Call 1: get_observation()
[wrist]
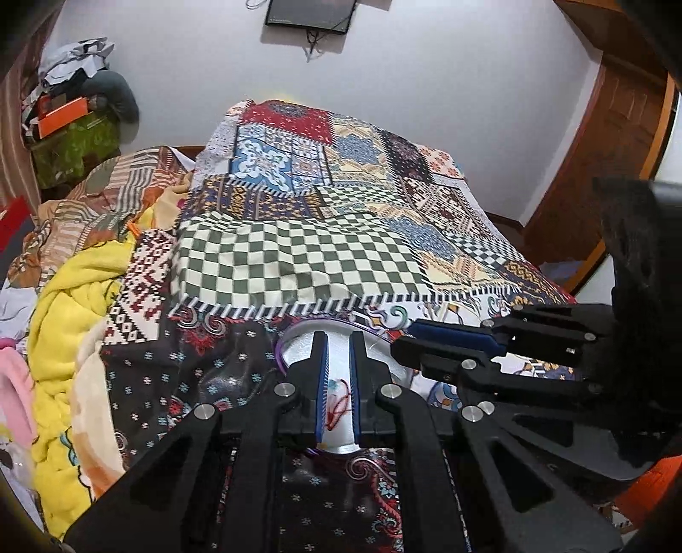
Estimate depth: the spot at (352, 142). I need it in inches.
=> 24.7
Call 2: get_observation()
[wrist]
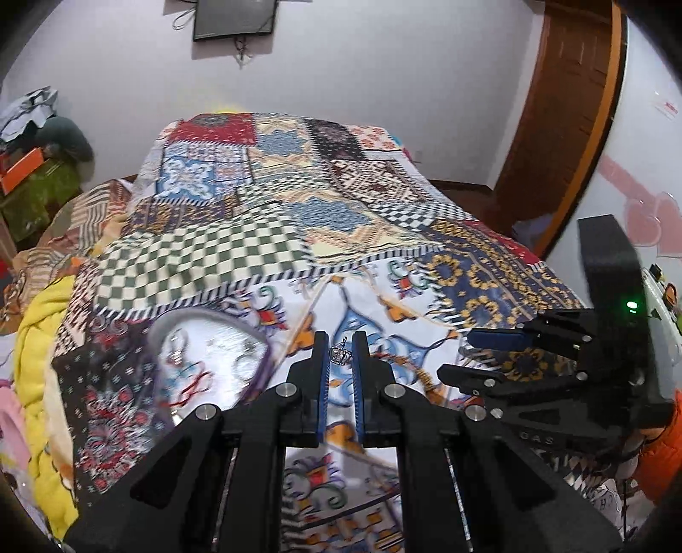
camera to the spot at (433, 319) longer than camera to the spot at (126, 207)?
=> no
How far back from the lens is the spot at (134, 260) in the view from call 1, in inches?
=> 8.7
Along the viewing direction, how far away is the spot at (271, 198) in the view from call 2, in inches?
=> 15.6
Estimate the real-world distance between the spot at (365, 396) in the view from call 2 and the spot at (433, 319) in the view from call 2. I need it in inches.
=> 7.4
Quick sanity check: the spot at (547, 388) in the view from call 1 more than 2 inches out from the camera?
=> yes
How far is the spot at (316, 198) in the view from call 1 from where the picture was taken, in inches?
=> 18.0
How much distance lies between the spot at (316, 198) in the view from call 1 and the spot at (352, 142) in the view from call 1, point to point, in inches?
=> 11.0
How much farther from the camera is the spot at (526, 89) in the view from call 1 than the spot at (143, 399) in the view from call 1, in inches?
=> 37.1
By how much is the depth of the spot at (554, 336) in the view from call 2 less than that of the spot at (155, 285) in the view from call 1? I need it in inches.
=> 2.6
